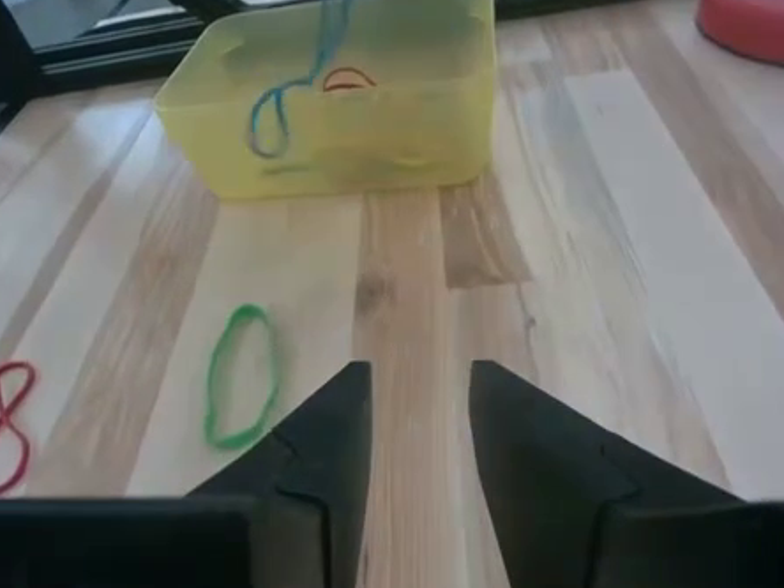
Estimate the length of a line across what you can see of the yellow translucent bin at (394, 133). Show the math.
Real size ≈ 18.1 cm
Edges: (156, 107), (494, 81)
Apparent size = √((494 - 156)² + (107 - 81)²) = 339 px
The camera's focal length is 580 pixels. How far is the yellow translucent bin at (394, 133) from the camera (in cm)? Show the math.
Depth = focal length · real size / apparent size = 580 · 18.1 / 339 = 31.0 cm
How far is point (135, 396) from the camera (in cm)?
25.8
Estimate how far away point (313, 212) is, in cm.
32.8
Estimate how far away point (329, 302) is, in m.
0.277
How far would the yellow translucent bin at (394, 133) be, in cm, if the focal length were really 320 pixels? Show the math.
Depth = focal length · real size / apparent size = 320 · 18.1 / 339 = 17.1 cm
